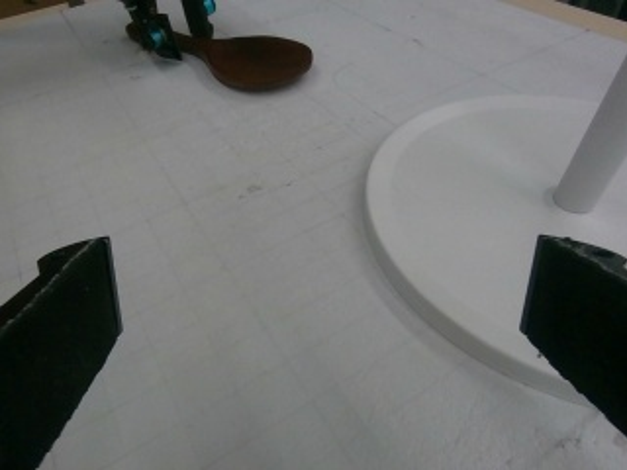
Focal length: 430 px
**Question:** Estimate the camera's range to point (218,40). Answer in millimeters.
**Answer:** Approximately 372 mm.

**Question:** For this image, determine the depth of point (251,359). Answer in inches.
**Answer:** Approximately 7.1 in.

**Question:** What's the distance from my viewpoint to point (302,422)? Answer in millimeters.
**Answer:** Approximately 163 mm.

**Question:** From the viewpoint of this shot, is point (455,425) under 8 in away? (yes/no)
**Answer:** Yes.

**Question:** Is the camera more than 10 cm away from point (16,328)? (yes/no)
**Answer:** No.

